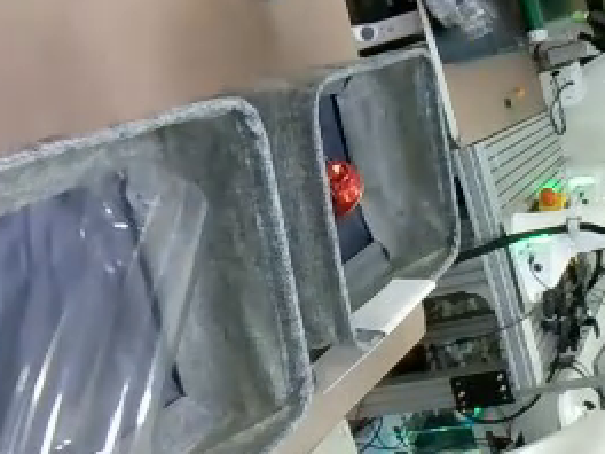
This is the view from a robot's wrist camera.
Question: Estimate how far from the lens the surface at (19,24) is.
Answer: 51.8 centimeters

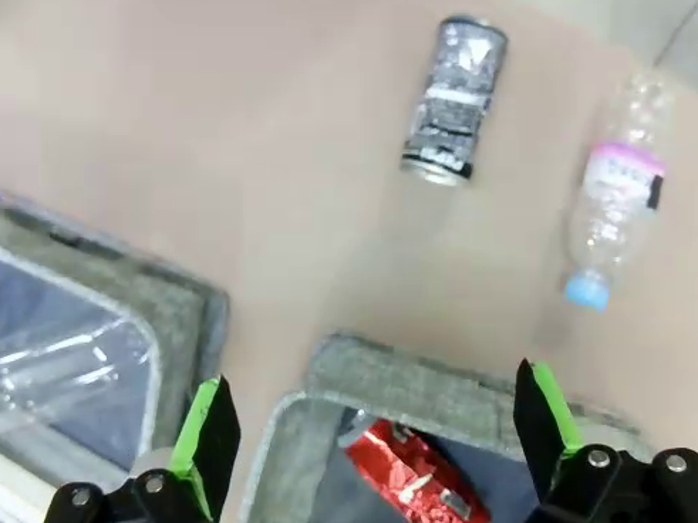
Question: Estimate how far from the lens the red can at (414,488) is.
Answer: 33.4 centimeters

